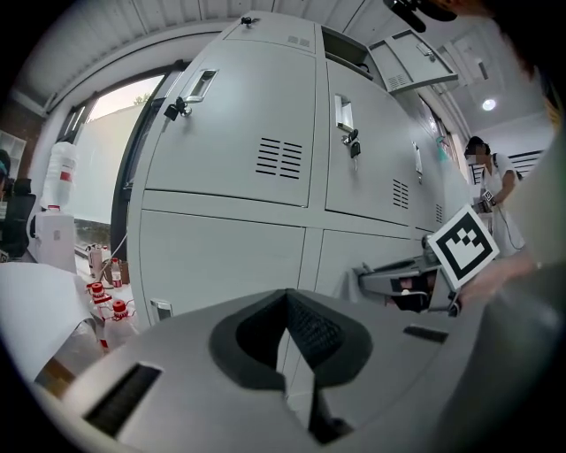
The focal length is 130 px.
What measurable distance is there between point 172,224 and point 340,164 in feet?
0.940

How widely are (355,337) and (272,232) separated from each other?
0.158m

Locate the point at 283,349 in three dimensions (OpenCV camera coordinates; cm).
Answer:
(0.0, 22.8, 19.5)

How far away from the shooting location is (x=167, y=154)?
0.510ft

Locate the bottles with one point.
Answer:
(113,321)

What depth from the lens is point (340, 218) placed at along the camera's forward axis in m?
0.215

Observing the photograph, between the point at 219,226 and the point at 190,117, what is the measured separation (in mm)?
198

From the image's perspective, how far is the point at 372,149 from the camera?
0.764 ft

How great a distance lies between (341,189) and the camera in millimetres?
215

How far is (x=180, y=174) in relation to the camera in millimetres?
162

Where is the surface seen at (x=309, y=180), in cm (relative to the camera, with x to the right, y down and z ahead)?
(4.2, -7.3, 20.3)

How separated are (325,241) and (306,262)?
46mm

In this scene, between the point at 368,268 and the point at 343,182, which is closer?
the point at 368,268

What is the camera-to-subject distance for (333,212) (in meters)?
0.211

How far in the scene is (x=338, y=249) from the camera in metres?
0.214

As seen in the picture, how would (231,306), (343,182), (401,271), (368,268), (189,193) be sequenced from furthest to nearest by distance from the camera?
1. (343,182)
2. (368,268)
3. (189,193)
4. (401,271)
5. (231,306)

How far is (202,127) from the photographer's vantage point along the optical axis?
165 millimetres

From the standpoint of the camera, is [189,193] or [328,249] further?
[328,249]
